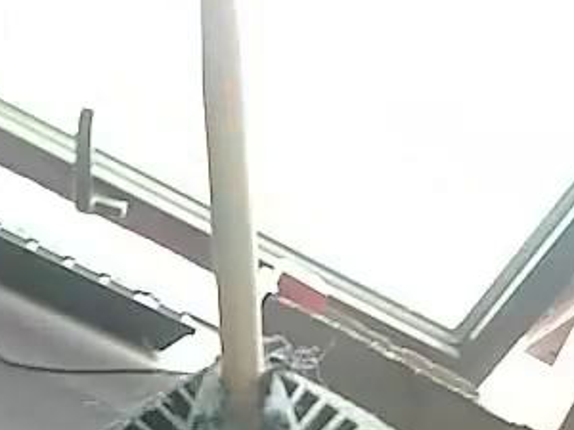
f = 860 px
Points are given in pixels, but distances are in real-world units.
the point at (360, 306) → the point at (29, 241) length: 0.440 metres
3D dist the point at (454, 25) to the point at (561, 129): 0.139 metres
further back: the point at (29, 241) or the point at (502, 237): the point at (502, 237)
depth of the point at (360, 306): 0.800 metres
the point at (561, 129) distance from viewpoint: 0.786 metres
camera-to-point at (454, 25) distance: 0.748 metres
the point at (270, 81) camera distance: 0.762 metres
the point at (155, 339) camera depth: 0.426 metres
